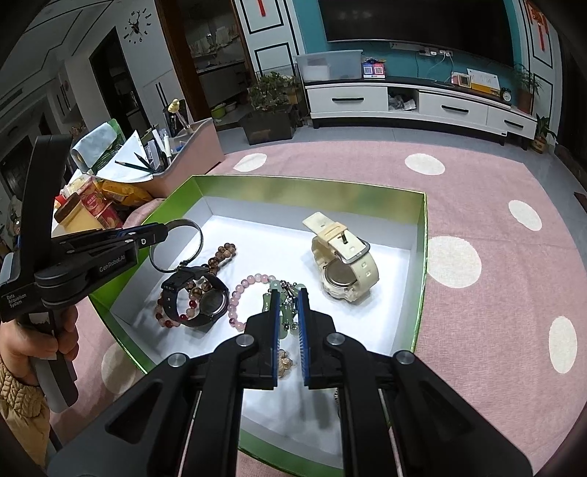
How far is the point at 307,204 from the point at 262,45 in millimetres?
2038

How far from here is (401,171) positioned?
0.31 m

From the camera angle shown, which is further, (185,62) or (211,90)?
(211,90)

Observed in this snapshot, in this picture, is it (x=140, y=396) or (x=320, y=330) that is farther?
(x=320, y=330)

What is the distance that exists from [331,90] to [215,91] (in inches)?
80.53

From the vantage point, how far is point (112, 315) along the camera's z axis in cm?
18.0

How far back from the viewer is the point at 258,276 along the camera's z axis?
0.731 feet

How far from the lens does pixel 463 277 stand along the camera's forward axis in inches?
6.82

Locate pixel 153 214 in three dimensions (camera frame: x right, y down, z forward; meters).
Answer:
(-0.162, -0.028, 0.231)

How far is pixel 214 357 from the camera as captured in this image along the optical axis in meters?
0.07

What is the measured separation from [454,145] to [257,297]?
65.97 inches

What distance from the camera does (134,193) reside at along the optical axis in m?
0.37

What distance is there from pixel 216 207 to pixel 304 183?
0.15 m

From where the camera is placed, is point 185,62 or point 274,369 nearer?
point 274,369

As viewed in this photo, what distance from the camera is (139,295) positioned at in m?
0.23

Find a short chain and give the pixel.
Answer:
(288, 316)

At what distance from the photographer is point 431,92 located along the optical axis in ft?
3.66

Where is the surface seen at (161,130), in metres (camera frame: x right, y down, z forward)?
(-0.260, -0.217, 0.365)

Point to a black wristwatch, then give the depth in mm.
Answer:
[206,301], 211 mm

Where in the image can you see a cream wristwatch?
[345,264]
